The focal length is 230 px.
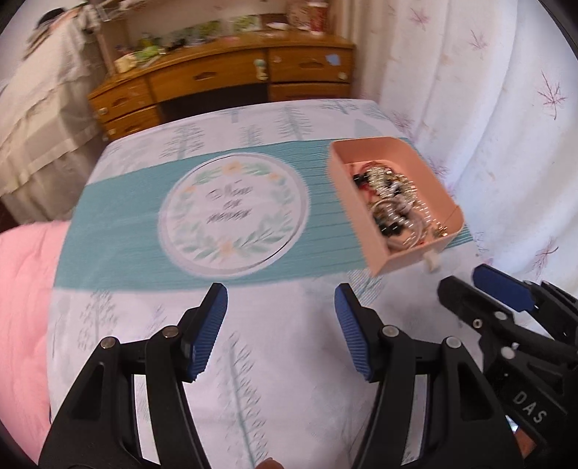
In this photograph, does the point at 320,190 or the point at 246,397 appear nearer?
the point at 246,397

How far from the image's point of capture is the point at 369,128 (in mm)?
381

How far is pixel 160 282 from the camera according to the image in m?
0.231

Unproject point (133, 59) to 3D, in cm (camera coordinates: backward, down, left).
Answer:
(-61.3, -79.7, 71.0)

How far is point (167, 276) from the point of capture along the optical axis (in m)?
0.235

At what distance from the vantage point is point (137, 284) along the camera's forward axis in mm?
227

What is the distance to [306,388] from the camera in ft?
0.575

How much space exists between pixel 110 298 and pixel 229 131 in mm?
342

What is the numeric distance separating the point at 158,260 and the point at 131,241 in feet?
0.205

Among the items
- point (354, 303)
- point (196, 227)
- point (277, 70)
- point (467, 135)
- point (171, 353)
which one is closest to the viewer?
point (171, 353)

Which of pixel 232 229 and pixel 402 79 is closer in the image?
pixel 232 229

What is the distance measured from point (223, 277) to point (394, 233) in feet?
0.658

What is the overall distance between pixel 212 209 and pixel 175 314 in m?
0.141

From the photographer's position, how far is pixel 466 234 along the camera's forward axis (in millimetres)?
254

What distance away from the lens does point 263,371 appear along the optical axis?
185mm

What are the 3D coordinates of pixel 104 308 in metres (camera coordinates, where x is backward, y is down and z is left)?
(-0.207, 0.099, 0.235)

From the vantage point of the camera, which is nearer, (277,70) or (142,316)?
(142,316)

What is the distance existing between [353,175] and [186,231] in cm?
24.0

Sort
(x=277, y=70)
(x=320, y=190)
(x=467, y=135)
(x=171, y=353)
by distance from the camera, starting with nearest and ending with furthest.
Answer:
(x=171, y=353)
(x=320, y=190)
(x=467, y=135)
(x=277, y=70)

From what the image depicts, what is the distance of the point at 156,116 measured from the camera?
784mm

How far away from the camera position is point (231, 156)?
33.9 centimetres

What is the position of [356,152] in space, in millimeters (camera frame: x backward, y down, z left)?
(-307, -119, -100)

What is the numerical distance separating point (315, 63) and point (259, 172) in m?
0.701
